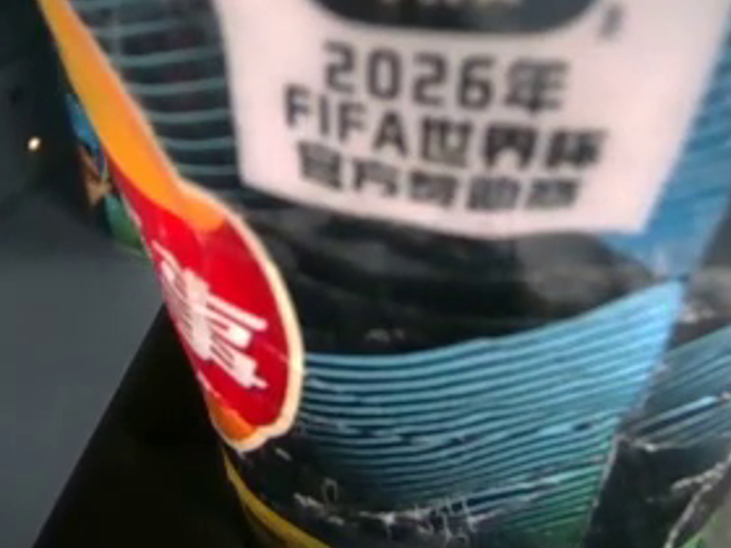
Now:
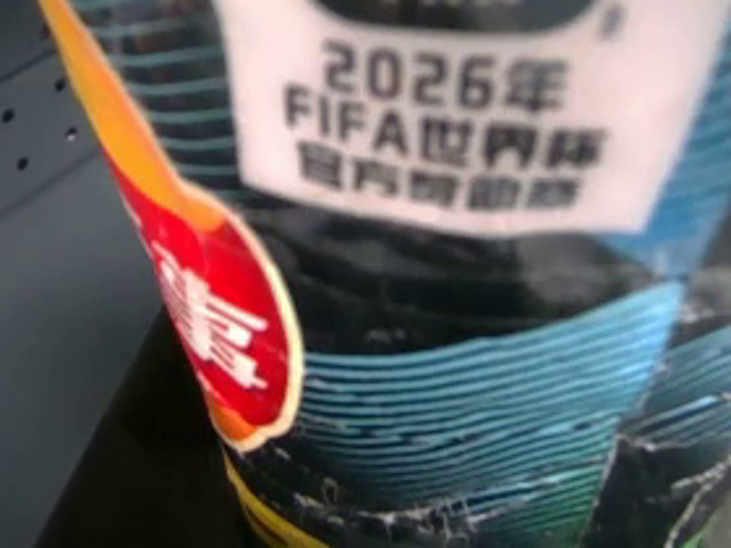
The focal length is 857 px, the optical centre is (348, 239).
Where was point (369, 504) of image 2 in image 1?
on the gripper
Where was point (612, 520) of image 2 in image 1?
on the gripper
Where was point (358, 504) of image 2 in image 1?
on the gripper
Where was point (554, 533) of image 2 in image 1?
on the gripper
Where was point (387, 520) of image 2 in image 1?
on the gripper
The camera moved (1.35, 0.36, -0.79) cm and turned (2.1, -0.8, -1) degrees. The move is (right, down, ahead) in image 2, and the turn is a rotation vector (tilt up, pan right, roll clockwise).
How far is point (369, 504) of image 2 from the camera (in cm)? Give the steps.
Match in image 1: it moves with the camera, so can't triangulate
Depth ≈ 6.5 cm
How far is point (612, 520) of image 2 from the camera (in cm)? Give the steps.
Match in image 1: it moves with the camera, so can't triangulate
Depth ≈ 6.4 cm
